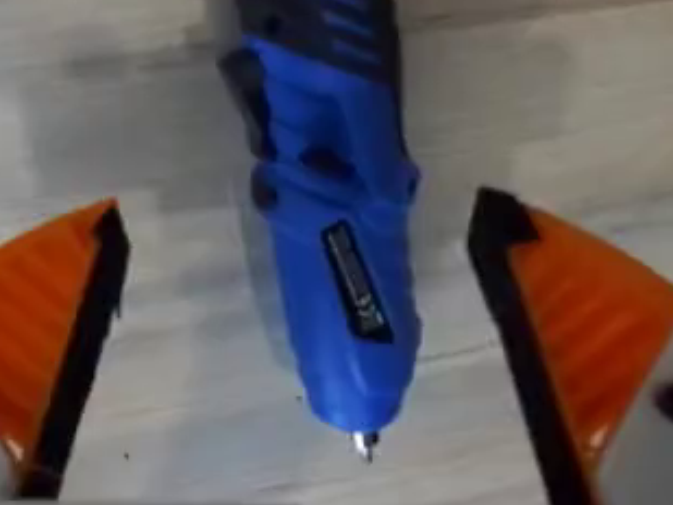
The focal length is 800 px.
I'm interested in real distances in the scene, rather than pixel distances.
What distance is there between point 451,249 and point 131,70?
14.7 centimetres

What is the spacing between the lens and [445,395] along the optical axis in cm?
36.0

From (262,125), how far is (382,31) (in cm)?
4.7

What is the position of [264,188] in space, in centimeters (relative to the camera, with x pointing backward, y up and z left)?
(-25.7, 2.1, 2.3)

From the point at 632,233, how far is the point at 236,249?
0.176 meters

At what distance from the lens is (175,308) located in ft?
0.988

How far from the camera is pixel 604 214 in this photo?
347 mm

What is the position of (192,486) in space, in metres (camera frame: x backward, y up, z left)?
(-0.340, -0.099, 0.061)

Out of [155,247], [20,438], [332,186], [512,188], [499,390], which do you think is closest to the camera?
[20,438]

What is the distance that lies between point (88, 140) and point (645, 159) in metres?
0.227

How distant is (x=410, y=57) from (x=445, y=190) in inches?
2.22

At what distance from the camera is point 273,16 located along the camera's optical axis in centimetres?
22.6

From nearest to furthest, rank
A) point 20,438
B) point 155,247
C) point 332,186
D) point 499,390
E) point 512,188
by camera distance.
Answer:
1. point 20,438
2. point 332,186
3. point 155,247
4. point 512,188
5. point 499,390

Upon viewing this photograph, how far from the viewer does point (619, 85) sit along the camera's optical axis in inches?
12.75

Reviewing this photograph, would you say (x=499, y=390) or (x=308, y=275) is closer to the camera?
(x=308, y=275)

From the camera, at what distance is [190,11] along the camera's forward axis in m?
0.258

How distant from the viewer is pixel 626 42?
1.039 ft

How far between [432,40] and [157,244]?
0.410 ft

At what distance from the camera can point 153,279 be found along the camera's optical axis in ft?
0.963

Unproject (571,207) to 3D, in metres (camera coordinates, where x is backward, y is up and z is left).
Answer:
(-0.340, 0.019, -0.098)

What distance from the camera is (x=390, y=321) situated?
0.278m

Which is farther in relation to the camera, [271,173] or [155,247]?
[155,247]

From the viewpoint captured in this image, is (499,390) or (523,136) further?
(499,390)
